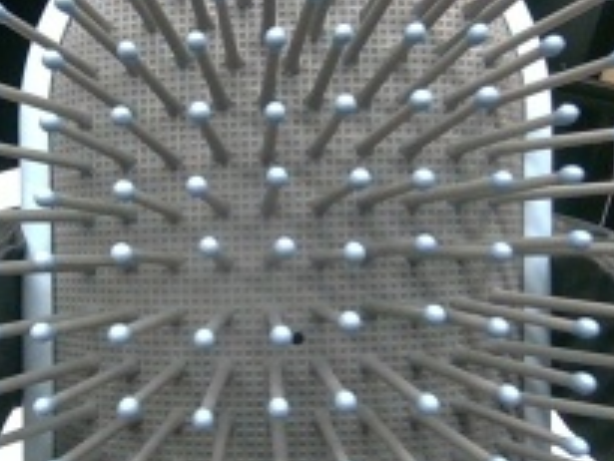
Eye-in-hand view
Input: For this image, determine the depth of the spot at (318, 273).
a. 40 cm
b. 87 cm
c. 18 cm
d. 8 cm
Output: d. 8 cm
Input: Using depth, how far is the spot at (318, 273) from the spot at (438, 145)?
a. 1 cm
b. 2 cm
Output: b. 2 cm
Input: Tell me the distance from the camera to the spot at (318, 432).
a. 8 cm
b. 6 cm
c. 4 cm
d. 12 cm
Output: a. 8 cm
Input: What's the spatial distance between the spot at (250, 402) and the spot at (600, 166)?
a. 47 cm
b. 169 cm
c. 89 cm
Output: b. 169 cm
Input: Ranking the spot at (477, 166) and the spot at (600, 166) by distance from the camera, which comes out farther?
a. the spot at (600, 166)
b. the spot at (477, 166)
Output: a. the spot at (600, 166)
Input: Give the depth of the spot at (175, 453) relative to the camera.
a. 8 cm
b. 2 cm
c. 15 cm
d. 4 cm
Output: a. 8 cm
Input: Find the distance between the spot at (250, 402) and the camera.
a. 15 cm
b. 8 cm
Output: b. 8 cm
